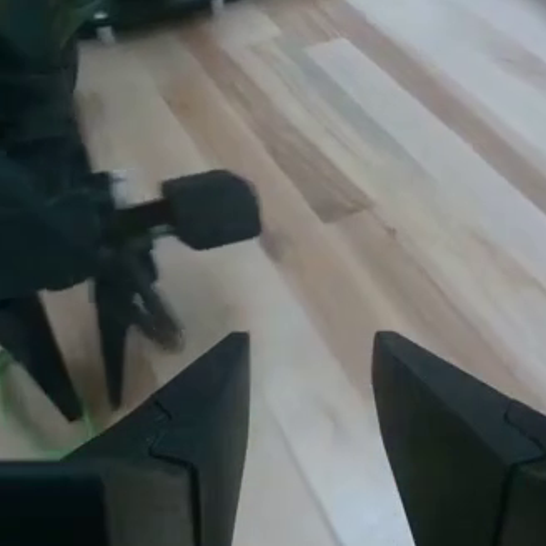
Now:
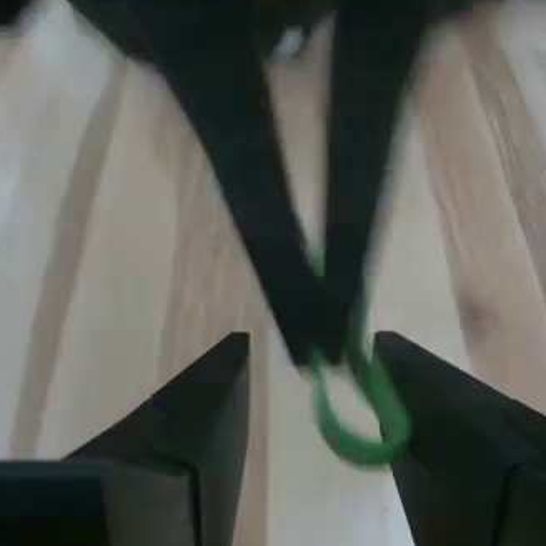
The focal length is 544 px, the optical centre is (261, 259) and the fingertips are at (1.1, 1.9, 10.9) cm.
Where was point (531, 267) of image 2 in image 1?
[300, 197]
